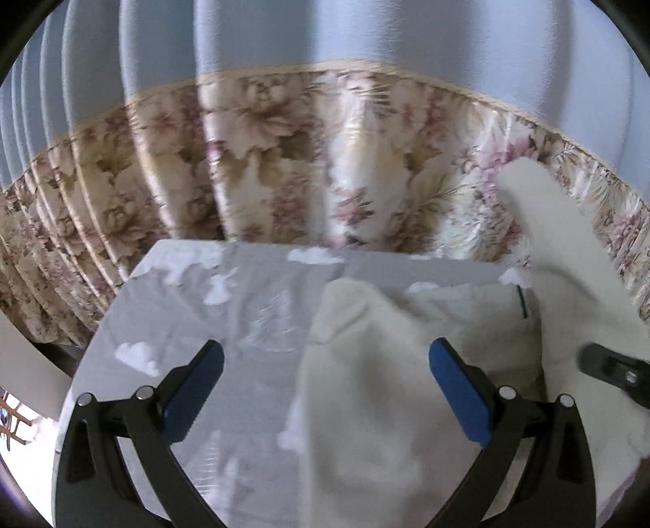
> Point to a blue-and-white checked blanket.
The camera can't see the blue-and-white checked blanket from here.
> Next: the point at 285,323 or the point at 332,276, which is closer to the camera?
The point at 285,323
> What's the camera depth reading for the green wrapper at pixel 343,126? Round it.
There isn't a green wrapper in this view.
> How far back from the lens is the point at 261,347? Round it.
0.24 m
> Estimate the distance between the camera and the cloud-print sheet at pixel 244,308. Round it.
0.28 m
